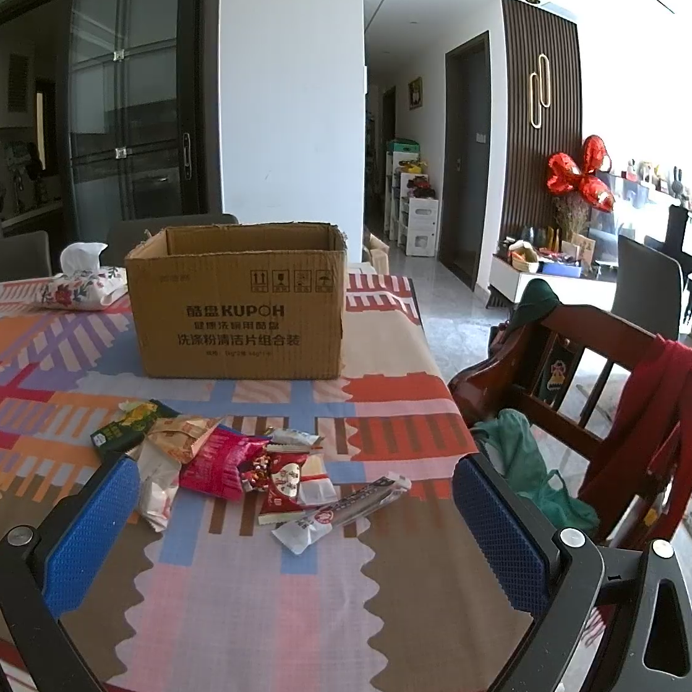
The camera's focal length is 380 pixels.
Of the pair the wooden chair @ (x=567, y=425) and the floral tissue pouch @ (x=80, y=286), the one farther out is the floral tissue pouch.
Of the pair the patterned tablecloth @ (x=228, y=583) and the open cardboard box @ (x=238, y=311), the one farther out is the open cardboard box.
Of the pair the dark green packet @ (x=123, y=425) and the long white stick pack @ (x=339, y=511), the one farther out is the dark green packet.
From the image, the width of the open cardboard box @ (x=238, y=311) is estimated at 230 mm.
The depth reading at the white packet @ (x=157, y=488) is 252 mm.
